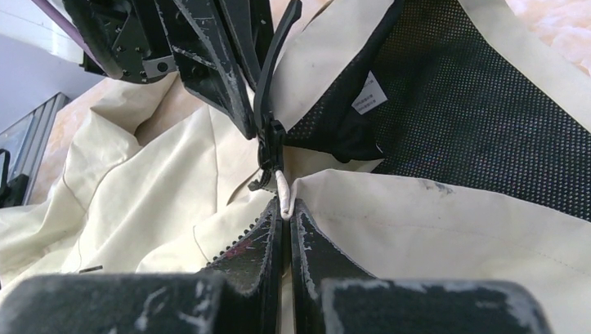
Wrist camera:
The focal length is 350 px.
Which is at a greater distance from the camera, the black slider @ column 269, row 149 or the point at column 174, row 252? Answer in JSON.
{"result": "point at column 174, row 252"}

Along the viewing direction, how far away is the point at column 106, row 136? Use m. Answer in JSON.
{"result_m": 0.383}

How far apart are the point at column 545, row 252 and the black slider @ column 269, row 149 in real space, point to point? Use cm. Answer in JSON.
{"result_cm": 16.0}

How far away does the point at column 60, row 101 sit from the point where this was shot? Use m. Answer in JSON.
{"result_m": 0.693}

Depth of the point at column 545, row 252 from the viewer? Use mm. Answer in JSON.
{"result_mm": 188}

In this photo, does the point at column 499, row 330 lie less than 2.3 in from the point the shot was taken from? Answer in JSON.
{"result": true}

